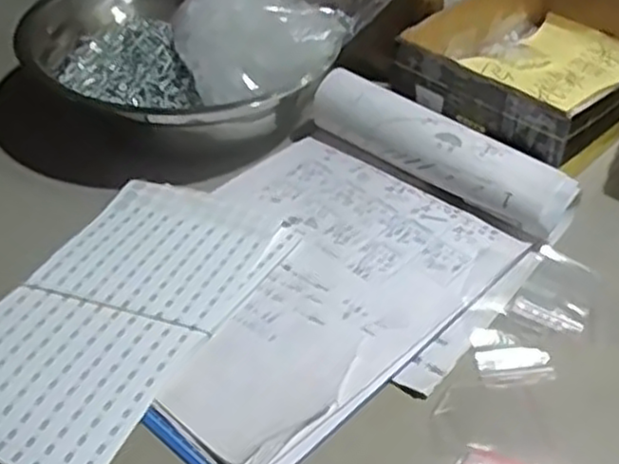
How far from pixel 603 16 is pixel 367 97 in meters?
0.31

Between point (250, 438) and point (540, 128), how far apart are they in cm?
31.8

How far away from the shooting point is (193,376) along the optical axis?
428 mm

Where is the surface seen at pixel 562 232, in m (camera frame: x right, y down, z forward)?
(0.187, 0.001, 0.522)

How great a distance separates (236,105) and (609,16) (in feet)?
1.32

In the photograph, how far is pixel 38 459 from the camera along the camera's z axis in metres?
0.39

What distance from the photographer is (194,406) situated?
0.41 m

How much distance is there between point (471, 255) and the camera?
49.5cm

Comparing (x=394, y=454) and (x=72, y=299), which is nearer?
(x=394, y=454)

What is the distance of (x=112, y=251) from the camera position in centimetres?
50.0

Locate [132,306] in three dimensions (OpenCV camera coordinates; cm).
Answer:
(-10.9, 4.8, 46.7)

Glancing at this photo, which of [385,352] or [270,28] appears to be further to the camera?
[270,28]

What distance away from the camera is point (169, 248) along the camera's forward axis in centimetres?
50.3

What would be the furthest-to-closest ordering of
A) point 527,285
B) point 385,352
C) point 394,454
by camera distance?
point 527,285 > point 385,352 > point 394,454

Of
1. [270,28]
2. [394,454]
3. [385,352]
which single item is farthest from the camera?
[270,28]

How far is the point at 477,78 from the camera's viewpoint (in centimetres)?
56.8

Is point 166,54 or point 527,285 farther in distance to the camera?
point 166,54

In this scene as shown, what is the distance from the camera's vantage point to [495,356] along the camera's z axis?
1.446 feet

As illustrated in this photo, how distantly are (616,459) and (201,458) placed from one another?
234 mm

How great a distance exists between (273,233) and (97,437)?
0.603 ft

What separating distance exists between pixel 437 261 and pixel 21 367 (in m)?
0.27

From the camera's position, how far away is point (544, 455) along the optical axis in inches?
15.26

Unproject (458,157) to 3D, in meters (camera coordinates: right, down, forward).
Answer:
(0.110, -0.054, 0.533)
